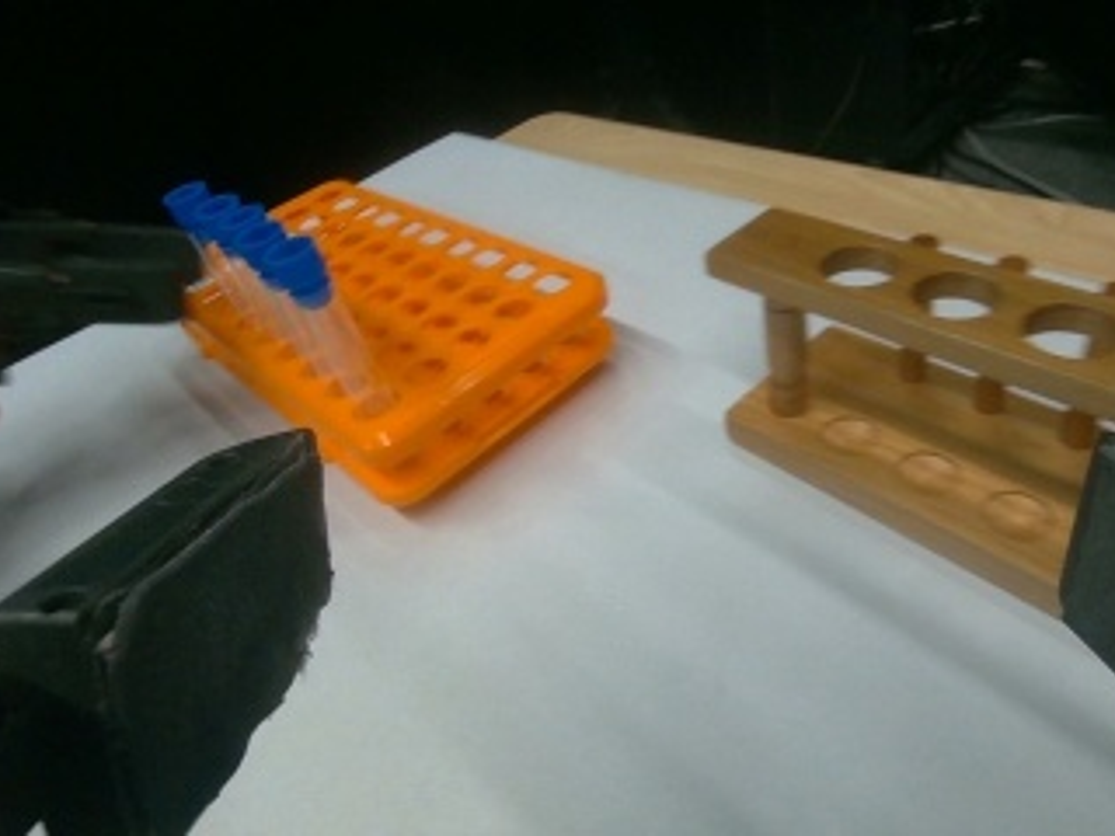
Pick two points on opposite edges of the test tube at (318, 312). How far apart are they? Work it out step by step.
Real size ≈ 6.7 cm
Opposite edges: (280, 241), (372, 413)
Size in pixels = √((372 - 280)² + (413 - 241)²) = 195 px
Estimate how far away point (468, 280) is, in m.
0.338
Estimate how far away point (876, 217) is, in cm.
43.7
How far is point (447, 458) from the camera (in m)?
0.291
